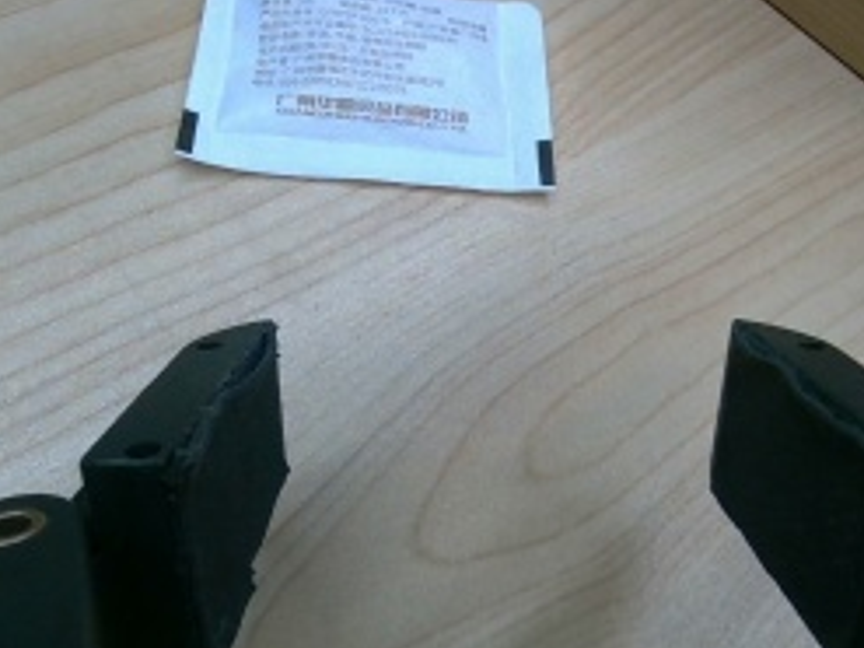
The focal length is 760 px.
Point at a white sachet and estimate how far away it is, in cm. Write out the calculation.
Location: (355, 82)
Edges: (194, 67), (546, 99)
Size in pixels = √((546 − 194)² + (99 − 67)²) = 353 px
Physical size ≈ 6.8 cm
Distance = focal length × physical size ÷ size in pixels = 760 × 6.8 ÷ 353 = 14.6 cm
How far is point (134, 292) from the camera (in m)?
0.122
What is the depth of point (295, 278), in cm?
12.7
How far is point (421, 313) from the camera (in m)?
0.128
